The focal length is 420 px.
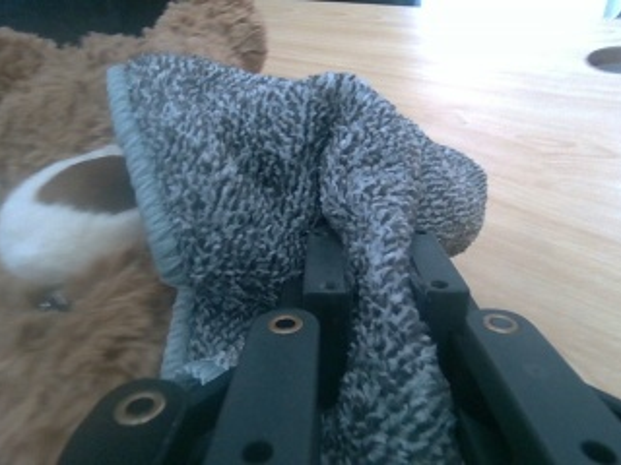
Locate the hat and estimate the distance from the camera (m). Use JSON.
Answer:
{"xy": [309, 194], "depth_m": 0.100}

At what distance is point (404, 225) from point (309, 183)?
0.026 metres

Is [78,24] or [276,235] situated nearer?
[276,235]

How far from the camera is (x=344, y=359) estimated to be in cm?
7.7

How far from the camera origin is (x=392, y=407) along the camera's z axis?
0.069m

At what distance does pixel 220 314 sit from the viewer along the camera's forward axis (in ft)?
0.330

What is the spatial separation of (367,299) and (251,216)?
0.035 metres

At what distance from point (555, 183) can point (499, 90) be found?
120 mm

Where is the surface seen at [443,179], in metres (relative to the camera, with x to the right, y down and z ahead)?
(0.035, -0.014, 0.108)

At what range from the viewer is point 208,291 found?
0.323 feet

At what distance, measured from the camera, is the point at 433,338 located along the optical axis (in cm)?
7.6

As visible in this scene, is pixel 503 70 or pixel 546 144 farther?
pixel 503 70

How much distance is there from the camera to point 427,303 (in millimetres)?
76

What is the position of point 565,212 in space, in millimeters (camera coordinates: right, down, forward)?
(142, -11, 226)

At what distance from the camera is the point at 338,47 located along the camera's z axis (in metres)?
0.454

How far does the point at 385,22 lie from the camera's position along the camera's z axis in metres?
0.482

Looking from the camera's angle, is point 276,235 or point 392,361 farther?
point 276,235
